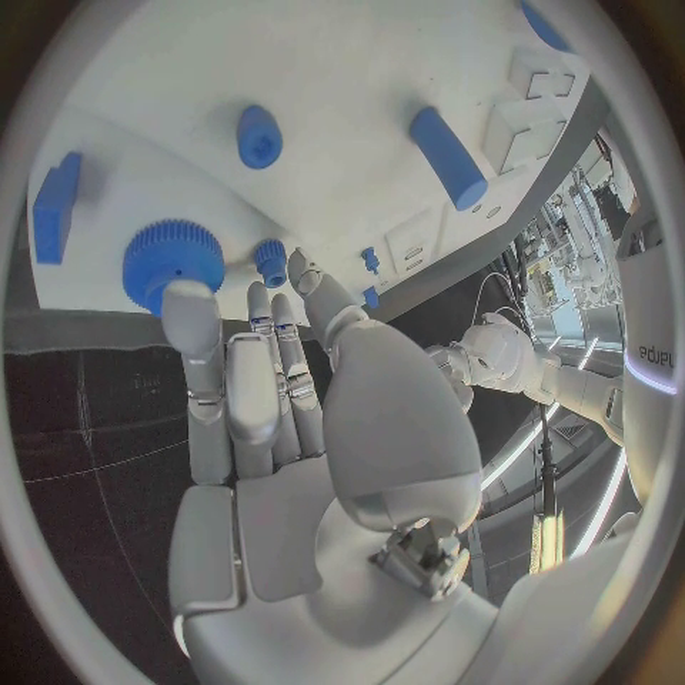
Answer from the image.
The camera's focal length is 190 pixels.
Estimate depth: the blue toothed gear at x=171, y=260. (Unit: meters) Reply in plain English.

Around 0.072 meters.

